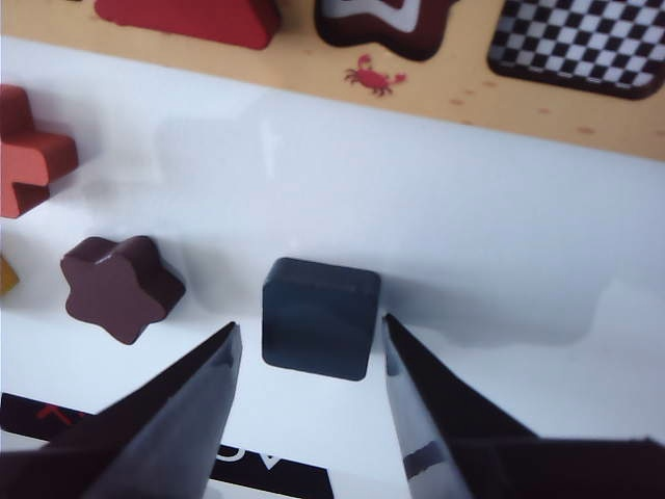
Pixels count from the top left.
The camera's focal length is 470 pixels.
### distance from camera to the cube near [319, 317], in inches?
roughly 5 in

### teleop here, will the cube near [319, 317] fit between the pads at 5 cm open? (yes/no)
yes

